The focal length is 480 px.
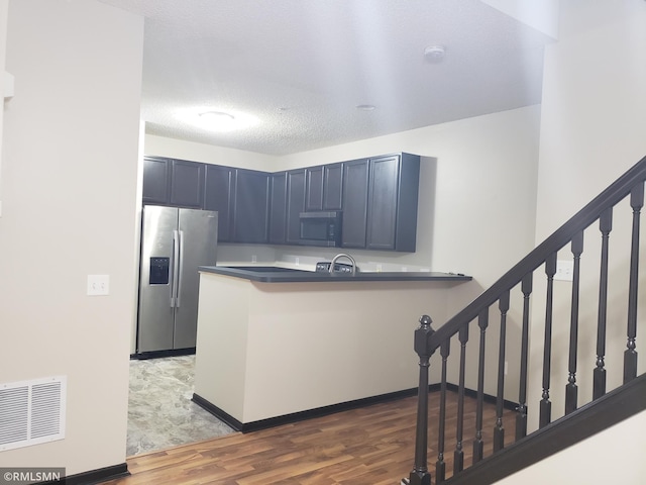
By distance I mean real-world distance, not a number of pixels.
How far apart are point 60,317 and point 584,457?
2.49m

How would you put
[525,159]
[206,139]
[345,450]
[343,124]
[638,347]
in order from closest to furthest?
[638,347] < [345,450] < [525,159] < [343,124] < [206,139]

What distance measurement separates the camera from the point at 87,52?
8.21 feet

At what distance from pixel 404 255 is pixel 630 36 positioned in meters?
3.00

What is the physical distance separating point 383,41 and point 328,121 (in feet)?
6.63

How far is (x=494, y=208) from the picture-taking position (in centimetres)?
425

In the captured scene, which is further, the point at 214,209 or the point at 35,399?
the point at 214,209

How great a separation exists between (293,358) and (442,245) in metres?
2.01

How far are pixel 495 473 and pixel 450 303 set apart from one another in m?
2.53

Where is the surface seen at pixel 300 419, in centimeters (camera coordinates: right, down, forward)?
(-17, 133, 358)

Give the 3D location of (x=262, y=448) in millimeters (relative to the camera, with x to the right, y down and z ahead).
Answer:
(-389, 1329, 3078)

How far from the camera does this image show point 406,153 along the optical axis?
4.91 metres

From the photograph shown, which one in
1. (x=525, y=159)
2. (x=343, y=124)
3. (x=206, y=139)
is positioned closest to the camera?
(x=525, y=159)

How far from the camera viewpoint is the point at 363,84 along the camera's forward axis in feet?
12.1

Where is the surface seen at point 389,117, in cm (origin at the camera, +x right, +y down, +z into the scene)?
(64, -121, 462)

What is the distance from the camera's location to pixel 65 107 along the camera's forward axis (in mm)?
2457

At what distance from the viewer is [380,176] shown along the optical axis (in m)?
4.96

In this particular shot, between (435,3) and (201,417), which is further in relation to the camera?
(201,417)

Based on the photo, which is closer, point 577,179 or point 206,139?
point 577,179

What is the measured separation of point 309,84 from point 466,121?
5.53 feet

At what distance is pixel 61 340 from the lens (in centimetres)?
248

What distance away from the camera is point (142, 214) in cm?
525

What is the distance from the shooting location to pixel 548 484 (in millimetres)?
1885
